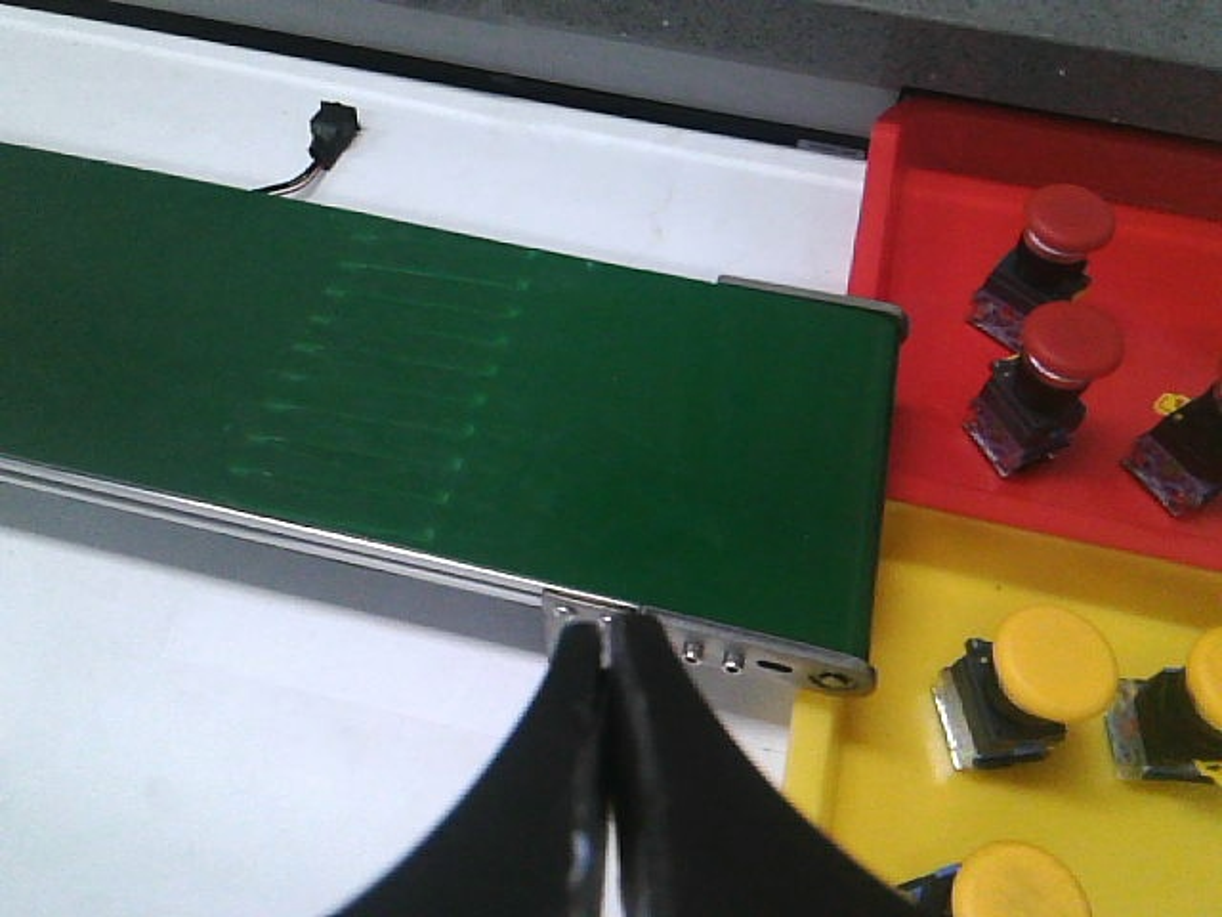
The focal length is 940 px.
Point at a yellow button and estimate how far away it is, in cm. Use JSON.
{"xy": [1054, 660], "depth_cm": 29.6}
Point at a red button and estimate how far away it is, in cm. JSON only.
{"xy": [1072, 339], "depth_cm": 36.4}
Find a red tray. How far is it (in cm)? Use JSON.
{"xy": [957, 167], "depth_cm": 51.5}
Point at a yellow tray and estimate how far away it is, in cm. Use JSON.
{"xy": [871, 778], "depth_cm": 35.0}
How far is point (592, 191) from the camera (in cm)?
52.0
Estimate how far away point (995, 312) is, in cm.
44.7
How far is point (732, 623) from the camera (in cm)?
31.1
